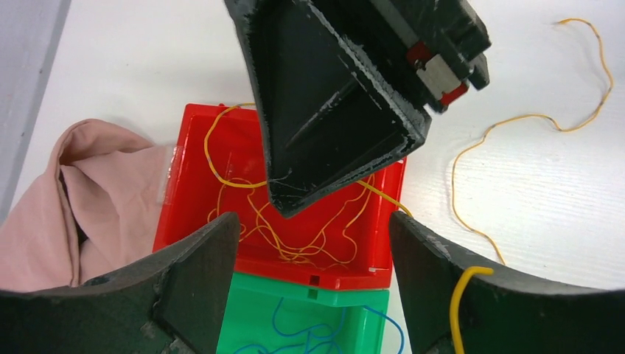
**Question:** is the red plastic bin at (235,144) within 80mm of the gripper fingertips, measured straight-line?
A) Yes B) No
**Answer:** B) No

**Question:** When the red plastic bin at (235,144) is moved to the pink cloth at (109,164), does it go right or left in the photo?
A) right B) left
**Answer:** B) left

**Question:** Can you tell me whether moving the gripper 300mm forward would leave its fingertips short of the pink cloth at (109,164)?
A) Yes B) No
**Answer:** B) No

